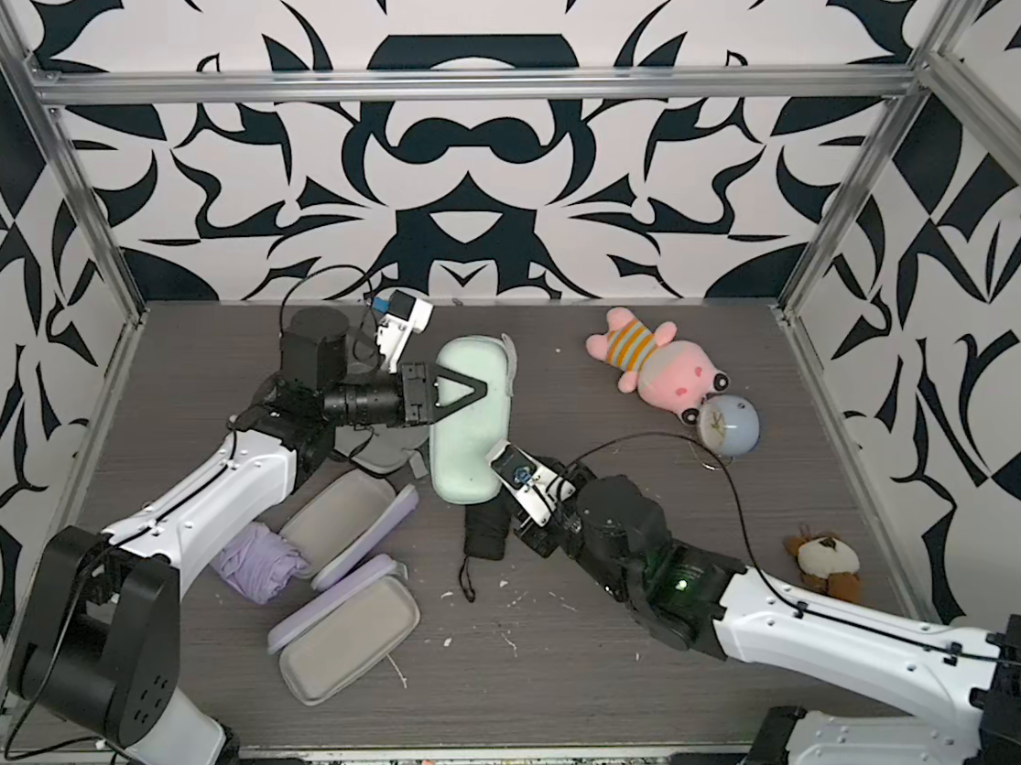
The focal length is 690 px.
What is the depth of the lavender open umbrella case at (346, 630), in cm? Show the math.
Opposite edges: (281, 676), (410, 583)
True size ≈ 18.8 cm
Size in pixels = √((410 − 281)² + (676 − 583)²) = 159 px
Distance from the camera = focal length × true size / size in pixels = 690 × 18.8 / 159 = 81.6 cm
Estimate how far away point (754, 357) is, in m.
1.215
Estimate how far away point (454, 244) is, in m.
1.174
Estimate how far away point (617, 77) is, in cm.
96.4
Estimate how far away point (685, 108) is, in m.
0.995
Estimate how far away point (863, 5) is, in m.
0.886
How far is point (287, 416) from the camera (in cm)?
65.6
